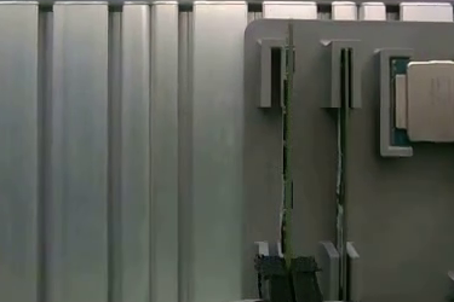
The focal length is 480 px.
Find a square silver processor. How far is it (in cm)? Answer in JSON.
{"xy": [442, 115], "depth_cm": 25.4}
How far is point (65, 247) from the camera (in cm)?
26.6
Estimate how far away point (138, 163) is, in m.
0.269
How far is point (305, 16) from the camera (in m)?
0.274
